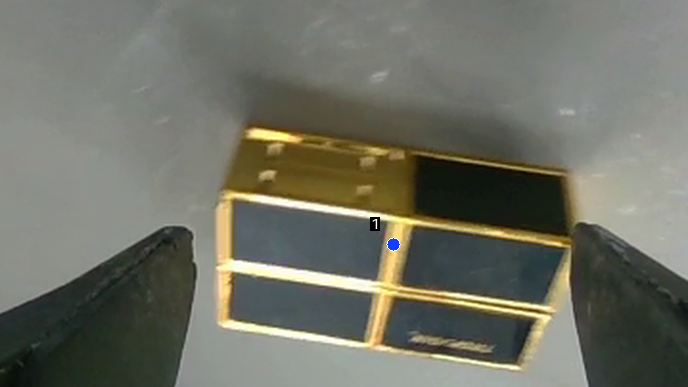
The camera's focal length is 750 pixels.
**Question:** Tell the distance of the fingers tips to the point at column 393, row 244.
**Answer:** 0.3 inches

